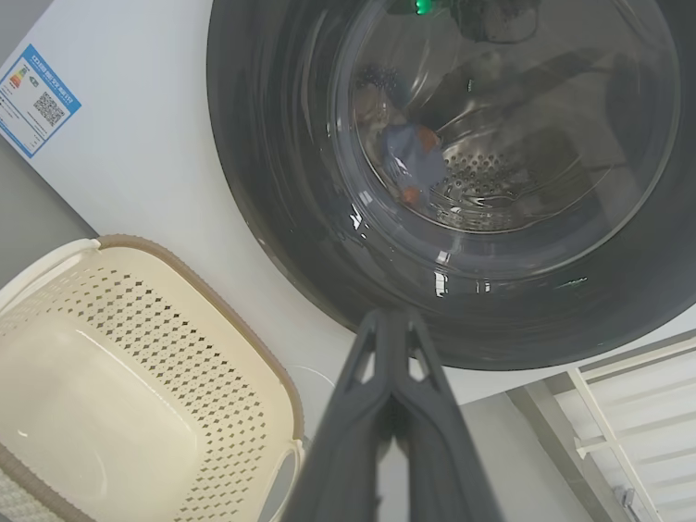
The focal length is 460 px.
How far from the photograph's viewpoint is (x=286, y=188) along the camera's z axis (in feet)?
1.365

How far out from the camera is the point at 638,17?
0.306 metres

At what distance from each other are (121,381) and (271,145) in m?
0.317

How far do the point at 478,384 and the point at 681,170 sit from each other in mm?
310

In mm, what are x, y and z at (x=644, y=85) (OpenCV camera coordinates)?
(237, -140, 327)

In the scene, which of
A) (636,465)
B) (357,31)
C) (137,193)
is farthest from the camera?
(636,465)

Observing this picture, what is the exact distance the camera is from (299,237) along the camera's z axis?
43.3 centimetres

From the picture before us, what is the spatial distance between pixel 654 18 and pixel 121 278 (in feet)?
1.707

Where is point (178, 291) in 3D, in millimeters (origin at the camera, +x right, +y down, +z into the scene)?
(-170, 31, 484)

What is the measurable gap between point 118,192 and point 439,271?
0.355 m

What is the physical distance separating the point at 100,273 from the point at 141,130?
0.471 feet

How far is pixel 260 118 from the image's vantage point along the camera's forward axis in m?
0.389

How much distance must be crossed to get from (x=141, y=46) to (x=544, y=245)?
41.6 centimetres

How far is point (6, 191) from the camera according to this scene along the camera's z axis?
51.2 centimetres

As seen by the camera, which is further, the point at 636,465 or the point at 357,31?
the point at 636,465

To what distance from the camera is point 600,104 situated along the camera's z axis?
353mm

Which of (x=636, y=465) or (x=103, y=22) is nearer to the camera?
(x=103, y=22)

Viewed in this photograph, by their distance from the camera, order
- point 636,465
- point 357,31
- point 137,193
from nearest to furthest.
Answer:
1. point 357,31
2. point 137,193
3. point 636,465

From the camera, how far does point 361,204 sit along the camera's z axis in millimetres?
438

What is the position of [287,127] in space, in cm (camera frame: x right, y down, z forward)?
(-5.1, -11.4, 39.2)

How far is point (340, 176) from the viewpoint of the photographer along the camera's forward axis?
0.424m

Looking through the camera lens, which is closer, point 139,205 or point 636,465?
point 139,205

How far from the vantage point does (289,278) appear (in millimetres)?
452
